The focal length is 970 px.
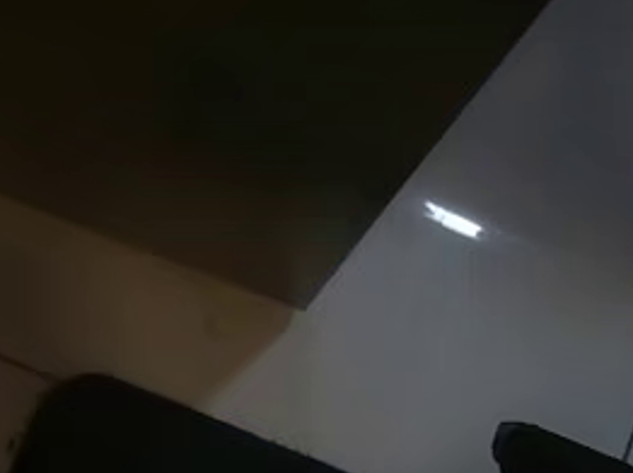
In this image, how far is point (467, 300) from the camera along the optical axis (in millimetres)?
754

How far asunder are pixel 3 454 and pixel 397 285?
1.050ft

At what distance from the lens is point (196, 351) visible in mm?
714

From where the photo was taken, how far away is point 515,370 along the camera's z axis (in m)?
0.746

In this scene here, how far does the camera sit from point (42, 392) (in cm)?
69.4

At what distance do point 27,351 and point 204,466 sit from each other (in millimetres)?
158

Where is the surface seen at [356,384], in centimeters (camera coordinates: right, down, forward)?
(2.9, 11.0, 72.3)

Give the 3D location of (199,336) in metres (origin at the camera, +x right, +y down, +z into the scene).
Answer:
(-0.087, 0.074, 0.717)

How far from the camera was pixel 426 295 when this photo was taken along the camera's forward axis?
749 millimetres

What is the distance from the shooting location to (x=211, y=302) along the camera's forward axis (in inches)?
28.53

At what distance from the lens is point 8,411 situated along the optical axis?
687 millimetres

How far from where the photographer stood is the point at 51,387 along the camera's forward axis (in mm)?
695

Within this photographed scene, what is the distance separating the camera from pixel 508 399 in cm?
73.9

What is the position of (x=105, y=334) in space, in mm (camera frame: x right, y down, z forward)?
(-157, 72, 710)
